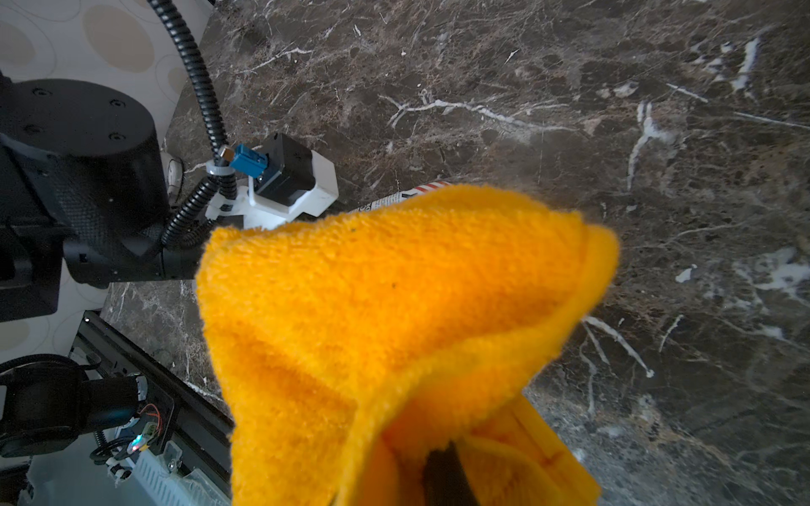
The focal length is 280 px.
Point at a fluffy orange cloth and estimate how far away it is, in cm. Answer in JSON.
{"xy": [386, 322], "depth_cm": 6.6}
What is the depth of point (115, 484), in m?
0.414
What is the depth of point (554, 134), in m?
0.254
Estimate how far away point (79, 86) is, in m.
0.156
